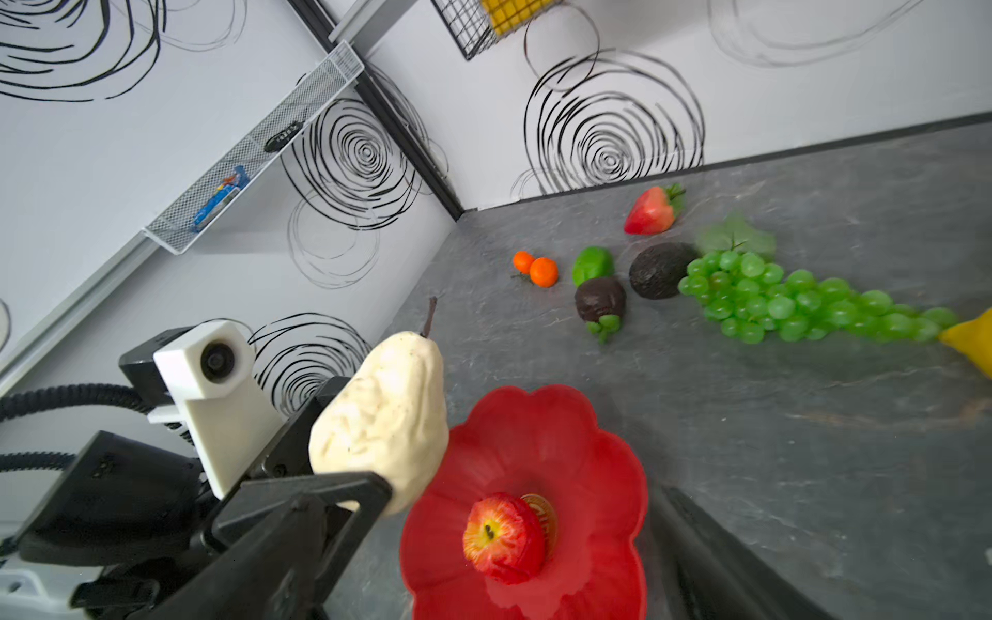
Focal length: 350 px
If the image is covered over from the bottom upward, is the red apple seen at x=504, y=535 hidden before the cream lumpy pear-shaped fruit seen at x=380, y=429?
yes
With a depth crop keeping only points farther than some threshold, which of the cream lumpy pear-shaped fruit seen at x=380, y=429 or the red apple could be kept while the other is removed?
the red apple
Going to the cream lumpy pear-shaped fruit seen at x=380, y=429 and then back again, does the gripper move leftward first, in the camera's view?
yes
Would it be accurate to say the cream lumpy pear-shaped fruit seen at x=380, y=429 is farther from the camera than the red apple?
no
